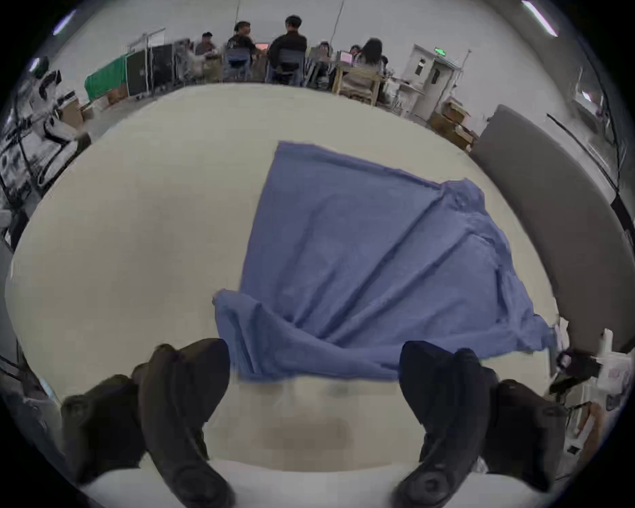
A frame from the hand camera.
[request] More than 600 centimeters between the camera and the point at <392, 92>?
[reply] no
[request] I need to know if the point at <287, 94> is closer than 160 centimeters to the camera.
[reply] yes
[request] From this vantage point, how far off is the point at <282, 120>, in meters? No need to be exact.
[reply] 0.50 meters
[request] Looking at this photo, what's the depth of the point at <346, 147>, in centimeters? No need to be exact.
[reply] 46 centimeters
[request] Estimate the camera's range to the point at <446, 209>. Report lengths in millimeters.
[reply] 399 millimeters
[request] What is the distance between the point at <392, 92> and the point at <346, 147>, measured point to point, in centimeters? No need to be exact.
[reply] 452 centimeters
